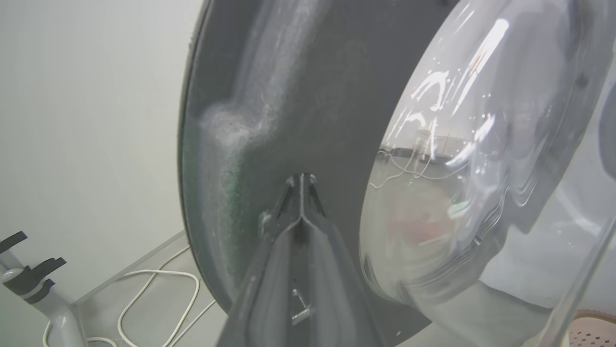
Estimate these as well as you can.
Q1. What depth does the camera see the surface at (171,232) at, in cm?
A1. 88.2 cm

